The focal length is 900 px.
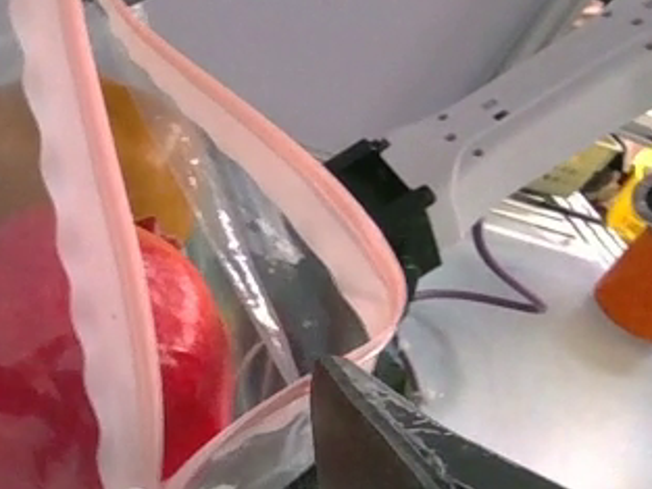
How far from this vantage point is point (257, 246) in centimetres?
20.3

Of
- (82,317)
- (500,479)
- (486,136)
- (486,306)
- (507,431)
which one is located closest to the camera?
(500,479)

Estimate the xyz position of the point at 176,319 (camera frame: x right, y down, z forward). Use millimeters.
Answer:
(-30, 15, 177)

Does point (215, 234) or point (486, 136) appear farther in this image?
point (486, 136)

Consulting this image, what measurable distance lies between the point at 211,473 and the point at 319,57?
706mm

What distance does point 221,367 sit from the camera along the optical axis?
0.608 feet

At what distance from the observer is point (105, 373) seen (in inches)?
5.47

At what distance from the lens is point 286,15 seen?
2.619 ft

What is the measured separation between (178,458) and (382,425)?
0.218 feet

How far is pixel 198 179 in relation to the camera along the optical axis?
0.204 m

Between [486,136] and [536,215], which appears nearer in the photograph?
[486,136]

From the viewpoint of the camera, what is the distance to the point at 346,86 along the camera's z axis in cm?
86.4

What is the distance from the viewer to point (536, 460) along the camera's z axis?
0.679 metres

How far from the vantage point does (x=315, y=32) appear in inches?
32.17

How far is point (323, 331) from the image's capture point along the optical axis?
0.198 metres

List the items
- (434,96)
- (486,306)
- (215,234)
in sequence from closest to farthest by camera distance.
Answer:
(215,234) < (486,306) < (434,96)

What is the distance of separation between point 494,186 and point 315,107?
13.93 inches

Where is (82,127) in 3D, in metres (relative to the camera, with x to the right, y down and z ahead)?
(-0.042, -0.020, 0.150)

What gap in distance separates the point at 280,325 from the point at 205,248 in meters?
0.024

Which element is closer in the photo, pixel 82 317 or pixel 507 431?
pixel 82 317

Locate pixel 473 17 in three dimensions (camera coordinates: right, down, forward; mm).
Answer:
(127, -205, 858)

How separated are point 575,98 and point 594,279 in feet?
1.625

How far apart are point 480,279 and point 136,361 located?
2.447 ft
